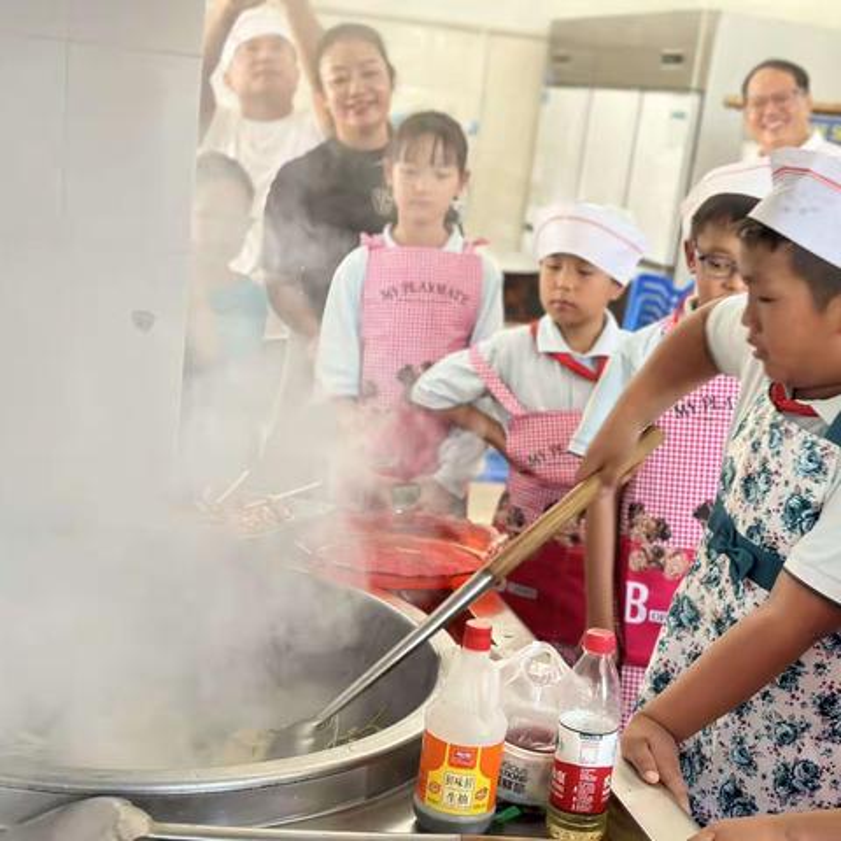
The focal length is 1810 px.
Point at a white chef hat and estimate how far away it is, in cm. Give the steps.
Pixel: (591, 237)
Opposite edges: (535, 219), (643, 253)
Size in the image = sqrt((643 - 535)^2 + (253 - 219)^2) = 113 px
Real size ≈ 20.2 cm
Distance from the camera = focal length * real size / size in the image = 1810 * 20.2 / 113 = 323.6 cm
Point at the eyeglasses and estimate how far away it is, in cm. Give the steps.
Pixel: (771, 100)
Opposite edges: (745, 107), (801, 93)
Size in the image = sqrt((801 - 745)^2 + (107 - 93)^2) = 58 px
Real size ≈ 15.0 cm
Distance from the camera = focal length * real size / size in the image = 1810 * 15.0 / 58 = 468.1 cm
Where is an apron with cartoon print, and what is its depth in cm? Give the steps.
Pixel: (668, 519)
Opposite edges: (622, 719), (678, 312)
Size in the image = sqrt((678 - 622)^2 + (719 - 312)^2) = 411 px
Real size ≈ 66.5 cm
Distance from the camera = focal length * real size / size in the image = 1810 * 66.5 / 411 = 292.9 cm
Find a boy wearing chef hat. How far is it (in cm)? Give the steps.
Pixel: (685, 445)
Opposite edges: (622, 719), (727, 167)
Size in the image = sqrt((727 - 622)^2 + (719 - 167)^2) = 562 px
Real size ≈ 91.2 cm
Distance from the camera = focal length * real size / size in the image = 1810 * 91.2 / 562 = 293.7 cm
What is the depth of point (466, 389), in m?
3.242
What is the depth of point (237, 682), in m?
2.353
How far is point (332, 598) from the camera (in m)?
2.410
